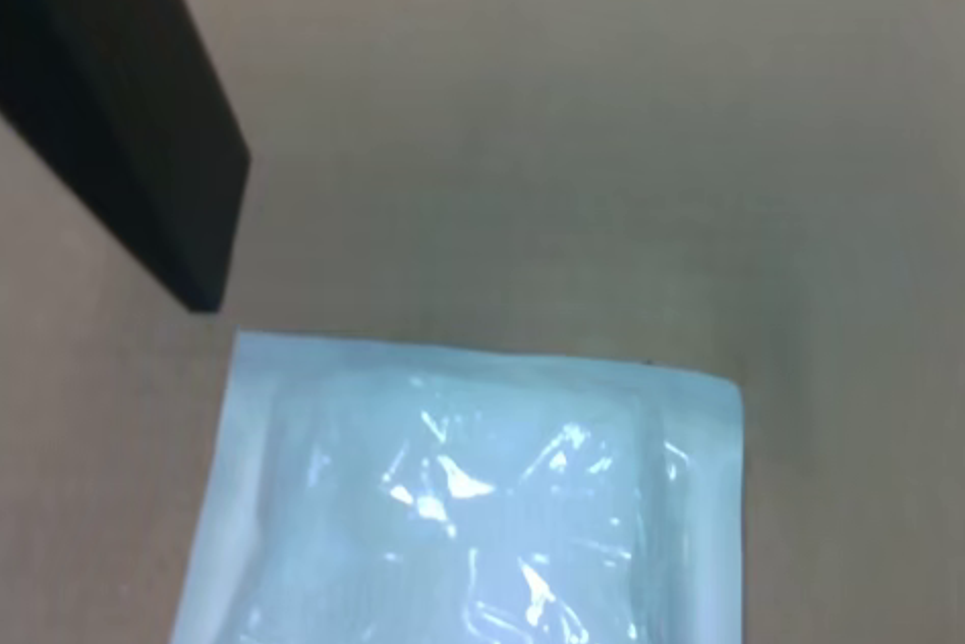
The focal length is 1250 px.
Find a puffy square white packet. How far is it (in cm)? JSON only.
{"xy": [353, 628], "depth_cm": 13.6}
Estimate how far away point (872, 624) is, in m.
0.17
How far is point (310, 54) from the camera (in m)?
0.21
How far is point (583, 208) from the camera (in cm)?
19.9
